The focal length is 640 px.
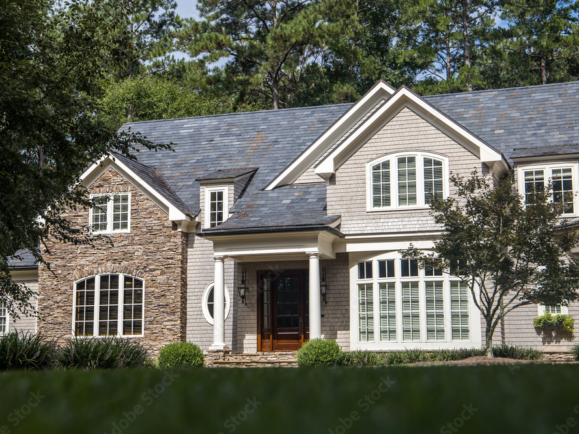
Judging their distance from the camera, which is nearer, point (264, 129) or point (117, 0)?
point (117, 0)

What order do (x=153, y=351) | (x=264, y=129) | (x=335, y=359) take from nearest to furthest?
(x=335, y=359)
(x=153, y=351)
(x=264, y=129)

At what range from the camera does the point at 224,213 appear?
21.2 metres

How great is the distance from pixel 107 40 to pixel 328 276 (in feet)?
31.3

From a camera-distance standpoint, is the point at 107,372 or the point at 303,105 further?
the point at 303,105

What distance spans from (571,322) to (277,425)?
19.2 meters

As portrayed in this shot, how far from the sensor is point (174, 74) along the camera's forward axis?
133 feet

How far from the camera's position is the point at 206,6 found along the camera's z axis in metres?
41.6

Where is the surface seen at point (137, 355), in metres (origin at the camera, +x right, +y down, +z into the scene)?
(-3.54, 3.23, 14.90)

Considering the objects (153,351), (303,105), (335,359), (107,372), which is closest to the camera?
(107,372)

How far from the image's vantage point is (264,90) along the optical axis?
40.8 m

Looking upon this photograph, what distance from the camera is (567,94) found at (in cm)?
2164

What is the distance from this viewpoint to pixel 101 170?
21675 mm

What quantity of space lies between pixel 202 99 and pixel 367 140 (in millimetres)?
19956

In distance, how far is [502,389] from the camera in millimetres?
702

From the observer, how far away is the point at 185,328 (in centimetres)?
2072

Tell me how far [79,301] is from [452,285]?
12.0 m

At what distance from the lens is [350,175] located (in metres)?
19.6

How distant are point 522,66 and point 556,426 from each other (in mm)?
41056

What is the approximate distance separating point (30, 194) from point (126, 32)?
4185 mm

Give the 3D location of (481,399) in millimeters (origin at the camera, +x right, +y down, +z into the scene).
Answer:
(193, 183, 651)

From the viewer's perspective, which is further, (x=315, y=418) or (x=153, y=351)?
(x=153, y=351)

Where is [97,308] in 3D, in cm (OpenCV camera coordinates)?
(-631, 302, 2104)
